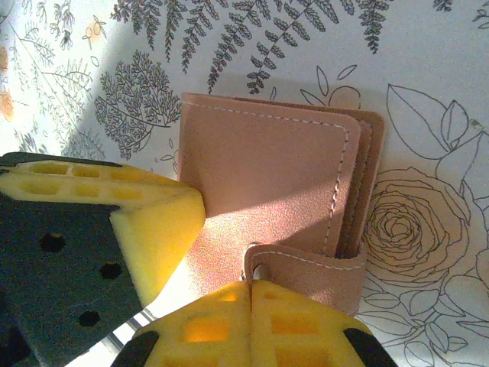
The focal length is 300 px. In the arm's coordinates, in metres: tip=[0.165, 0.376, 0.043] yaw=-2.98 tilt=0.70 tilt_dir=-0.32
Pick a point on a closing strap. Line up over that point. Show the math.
Closing strap: pixel (306, 267)
Spot straight below the gripper: (295, 264)
Offset right in the image ≈ 0.015 m
Offset up in the image ≈ 0.010 m
Image right, in the arm's axes = (cos(yaw), sin(yaw)) = (cos(-2.98), sin(-2.98)) = (-0.987, -0.161)
Image up, in the arm's axes = (-sin(yaw), cos(yaw)) = (0.161, -0.987)
Move = offset right × image right + offset up × image up = 0.015 × (-0.987, -0.161) + 0.010 × (0.161, -0.987) = (-0.013, -0.012) m
New position = tip + move = (0.165, 0.376) + (-0.013, -0.012) = (0.152, 0.364) m
Length of the move = √((-0.013)² + (-0.012)²) = 0.018 m
Lined up already (within 0.02 m)? 0.018 < 0.02, so yes
